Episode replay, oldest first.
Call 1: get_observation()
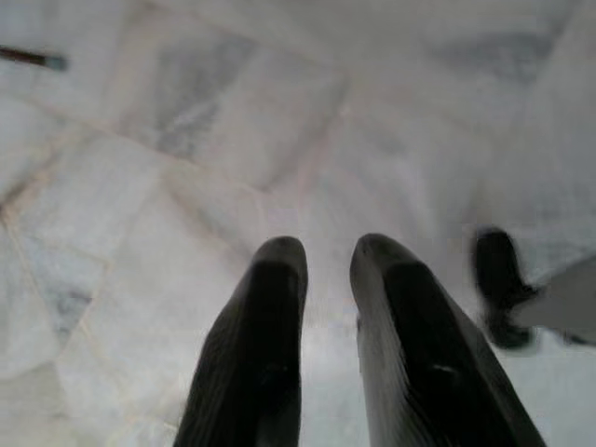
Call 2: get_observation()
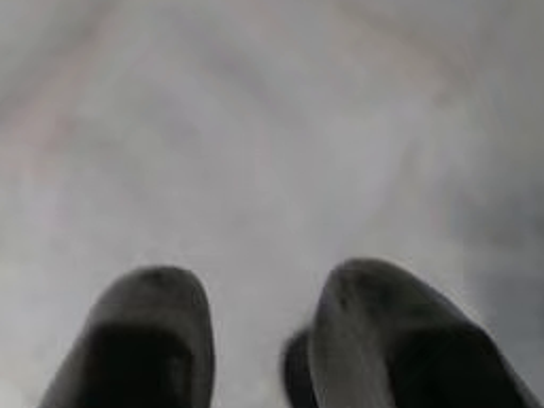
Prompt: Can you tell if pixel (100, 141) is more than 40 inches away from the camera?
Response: nope

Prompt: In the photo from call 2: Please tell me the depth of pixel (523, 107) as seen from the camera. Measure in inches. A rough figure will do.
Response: Pixel (523, 107) sits about 27 inches away.

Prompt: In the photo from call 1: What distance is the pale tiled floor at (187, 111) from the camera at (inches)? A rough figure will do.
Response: The pale tiled floor at (187, 111) sits about 28 inches away.

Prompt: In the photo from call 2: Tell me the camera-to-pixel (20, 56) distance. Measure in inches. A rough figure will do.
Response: Maybe 29 inches.

